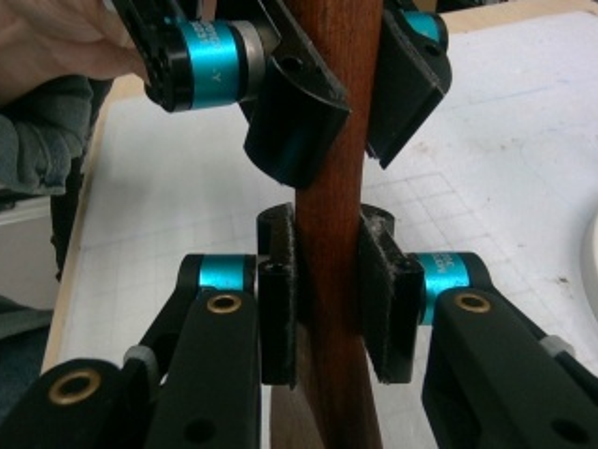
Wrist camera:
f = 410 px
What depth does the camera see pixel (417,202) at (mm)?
roughly 257 mm

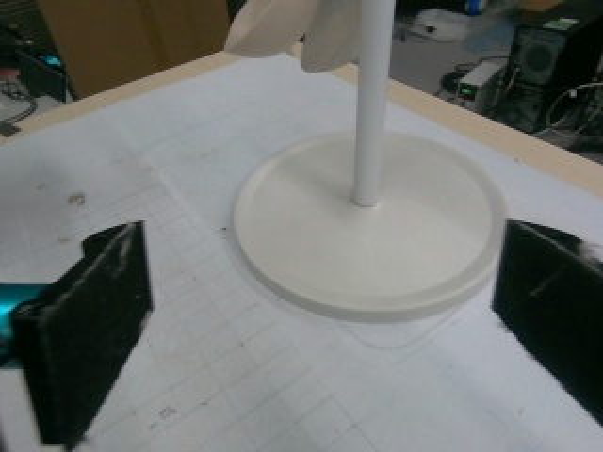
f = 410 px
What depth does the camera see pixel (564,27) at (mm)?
roughly 1342 mm

